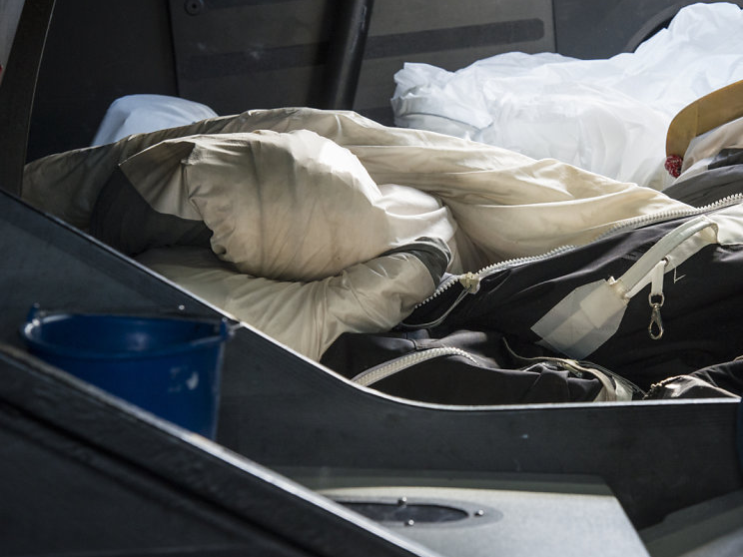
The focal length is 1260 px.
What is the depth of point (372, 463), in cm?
185.9
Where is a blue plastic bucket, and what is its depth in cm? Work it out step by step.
Position in the image: (140, 359)
Opposite edges: (22, 326), (218, 383)
Size in the image = sqrt((218 - 22)^2 + (383 - 326)^2) = 204 px
True size ≈ 25.3 cm
Depth = focal length * true size / size in the image = 1260 * 25.3 / 204 = 156.3 cm
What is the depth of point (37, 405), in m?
1.409
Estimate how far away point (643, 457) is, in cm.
183.1
